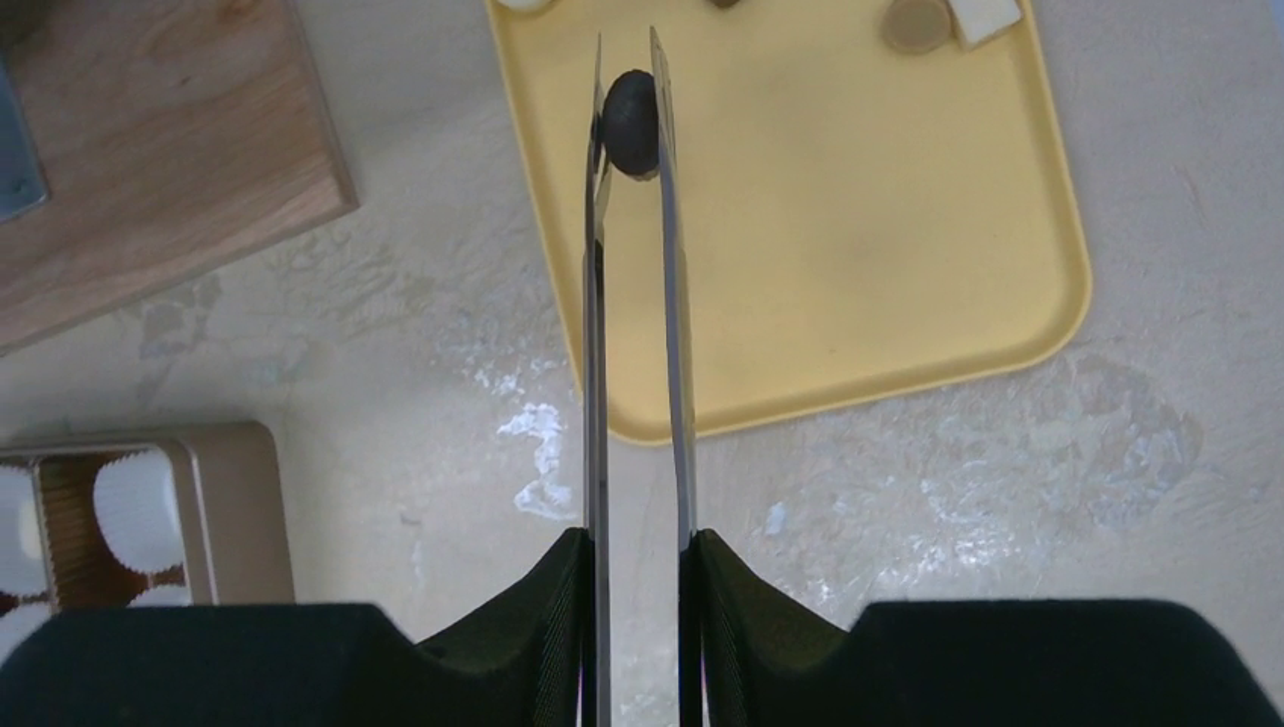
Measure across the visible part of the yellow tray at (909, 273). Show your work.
True span ≈ 22.4 cm
Edges: (539, 231), (1055, 119)
Span in pixels = √((1055 − 539)² + (231 − 119)²) = 528 px
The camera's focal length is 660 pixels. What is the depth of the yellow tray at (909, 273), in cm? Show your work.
Distance = focal length × true span ÷ span in pixels = 660 × 22.4 ÷ 528 = 28.0 cm
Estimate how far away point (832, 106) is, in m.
0.29
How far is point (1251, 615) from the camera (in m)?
0.27
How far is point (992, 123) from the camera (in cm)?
27.3
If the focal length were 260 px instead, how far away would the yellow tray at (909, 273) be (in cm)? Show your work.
Distance = focal length × true span ÷ span in pixels = 260 × 22.4 ÷ 528 = 11.0 cm
